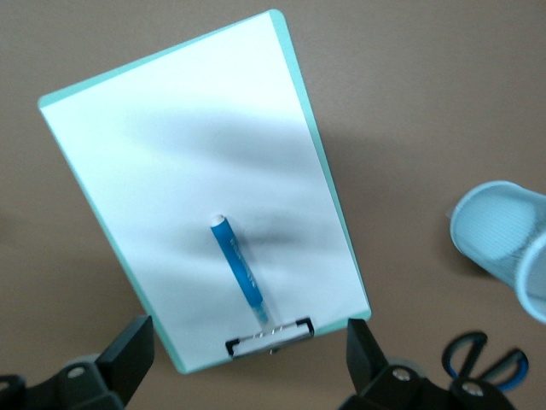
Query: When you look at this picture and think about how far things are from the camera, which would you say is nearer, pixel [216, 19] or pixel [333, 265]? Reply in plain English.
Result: That would be pixel [216, 19].
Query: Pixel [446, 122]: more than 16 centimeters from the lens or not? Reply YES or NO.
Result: YES.
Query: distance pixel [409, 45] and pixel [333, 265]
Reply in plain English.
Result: I get 20.9 centimeters.
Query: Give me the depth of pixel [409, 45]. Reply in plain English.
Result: Somewhere near 27.6 centimeters.
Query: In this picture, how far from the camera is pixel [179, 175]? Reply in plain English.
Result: About 30.1 centimeters from the camera.
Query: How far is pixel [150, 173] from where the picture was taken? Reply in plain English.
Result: 30.1 centimeters.
